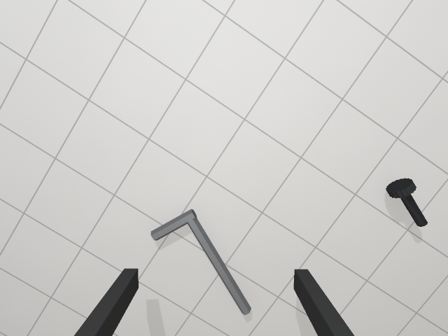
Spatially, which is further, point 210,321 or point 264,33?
point 210,321

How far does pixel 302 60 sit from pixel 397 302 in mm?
170

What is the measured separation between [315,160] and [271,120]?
0.037m

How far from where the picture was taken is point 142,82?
0.483ft

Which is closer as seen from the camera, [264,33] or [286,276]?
[264,33]

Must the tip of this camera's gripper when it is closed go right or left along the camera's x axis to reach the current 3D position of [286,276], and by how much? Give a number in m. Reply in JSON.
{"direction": "right", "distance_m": 0.045}

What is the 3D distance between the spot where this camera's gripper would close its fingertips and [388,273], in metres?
0.115

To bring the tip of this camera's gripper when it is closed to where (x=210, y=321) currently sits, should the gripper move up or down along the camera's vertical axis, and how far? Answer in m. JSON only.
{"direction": "down", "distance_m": 0.041}

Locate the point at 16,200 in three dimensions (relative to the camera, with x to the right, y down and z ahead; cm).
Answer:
(-13.1, 2.1, 15.7)

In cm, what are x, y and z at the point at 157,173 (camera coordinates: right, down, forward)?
(-4.1, 0.3, 15.5)

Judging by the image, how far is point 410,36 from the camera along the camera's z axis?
0.144m

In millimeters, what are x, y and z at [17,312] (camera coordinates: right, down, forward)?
(-140, 98, 167)

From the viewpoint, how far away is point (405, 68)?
5.74 inches

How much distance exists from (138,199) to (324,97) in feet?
0.427

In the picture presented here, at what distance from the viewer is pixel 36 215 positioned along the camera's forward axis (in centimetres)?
15.8

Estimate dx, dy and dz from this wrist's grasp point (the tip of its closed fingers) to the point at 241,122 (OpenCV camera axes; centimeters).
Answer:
(1.5, -9.2, 0.8)

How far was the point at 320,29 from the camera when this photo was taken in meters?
0.143

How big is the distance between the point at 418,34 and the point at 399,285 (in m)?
0.157

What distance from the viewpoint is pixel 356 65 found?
0.478 ft

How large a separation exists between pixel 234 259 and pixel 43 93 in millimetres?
156

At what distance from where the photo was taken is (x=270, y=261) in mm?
162

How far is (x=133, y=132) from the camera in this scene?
0.151m

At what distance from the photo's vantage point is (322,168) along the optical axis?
0.154m

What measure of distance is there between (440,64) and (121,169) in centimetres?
20.1
